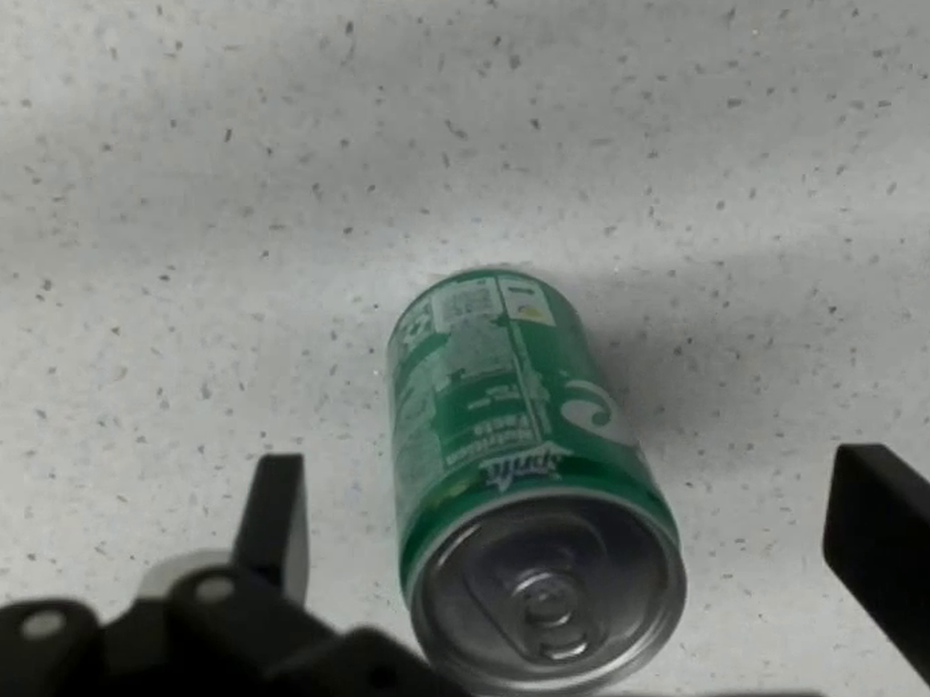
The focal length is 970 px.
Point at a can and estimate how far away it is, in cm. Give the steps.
Pixel: (538, 528)
Endpoints: (397, 502), (646, 461)
Size in the image = √((646 − 397)² + (502 − 461)²) = 252 px
Physical size ≈ 5.1 cm
Depth = focal length × physical size ÷ size in the image = 970 × 5.1 ÷ 252 = 19.6 cm
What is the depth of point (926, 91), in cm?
25.2
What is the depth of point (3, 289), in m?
0.260
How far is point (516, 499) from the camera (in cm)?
17.8
